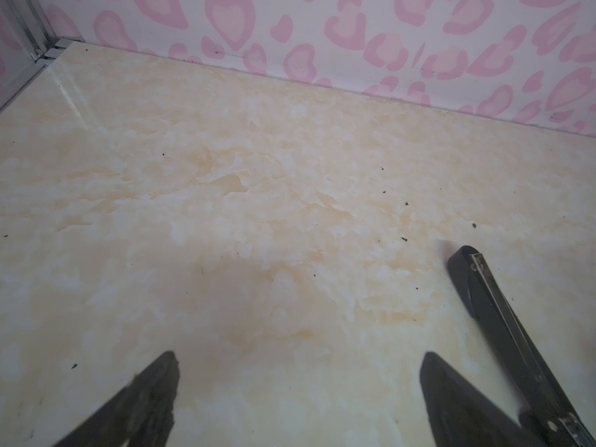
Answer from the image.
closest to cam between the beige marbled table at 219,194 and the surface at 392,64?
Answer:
beige marbled table at 219,194
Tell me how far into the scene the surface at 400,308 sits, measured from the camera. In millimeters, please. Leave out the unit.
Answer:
245
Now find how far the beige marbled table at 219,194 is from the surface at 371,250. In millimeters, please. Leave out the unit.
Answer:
176
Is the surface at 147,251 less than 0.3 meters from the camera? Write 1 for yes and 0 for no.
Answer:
1
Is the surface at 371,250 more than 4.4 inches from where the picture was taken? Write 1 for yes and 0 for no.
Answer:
1
